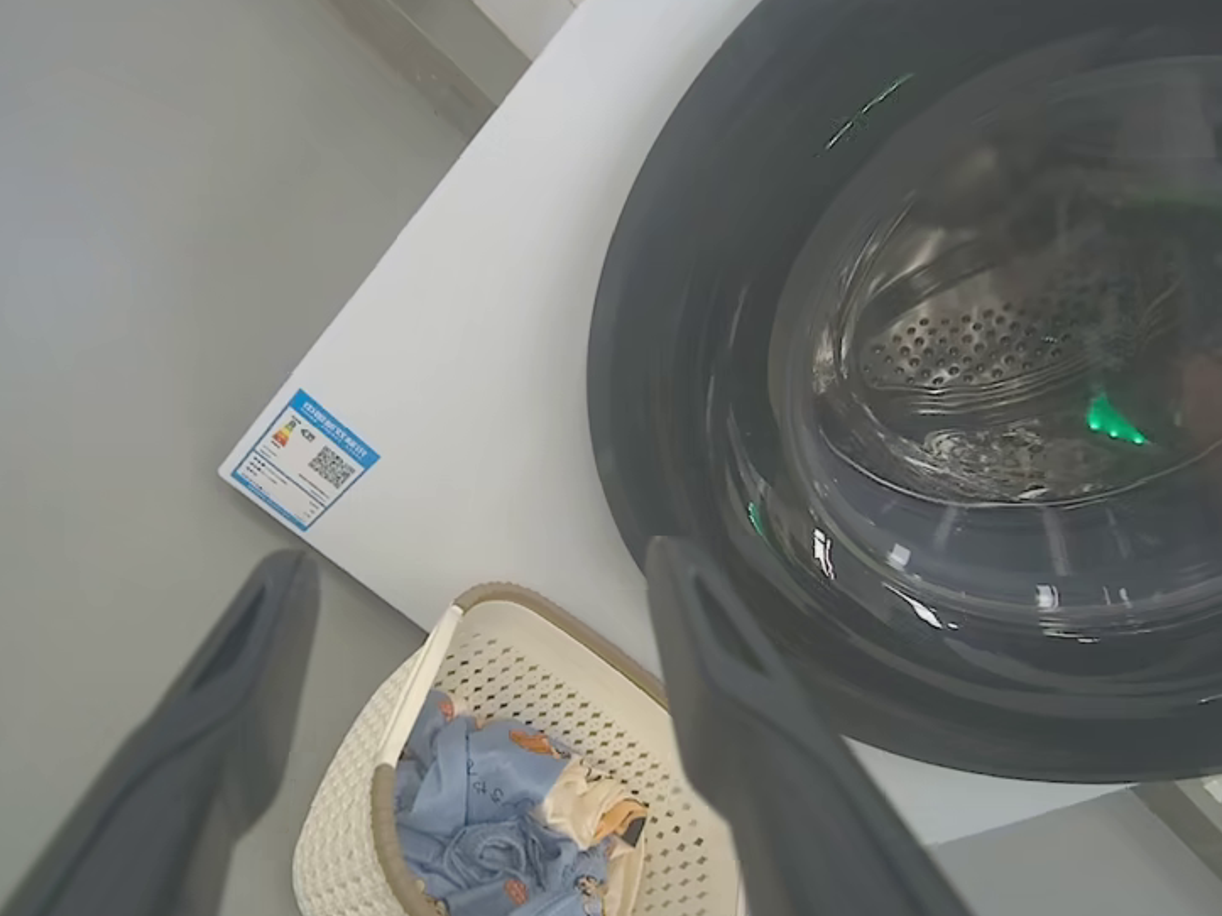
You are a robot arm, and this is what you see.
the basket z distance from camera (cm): 56.5
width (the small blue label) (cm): 6.4
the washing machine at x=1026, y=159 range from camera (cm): 37.5
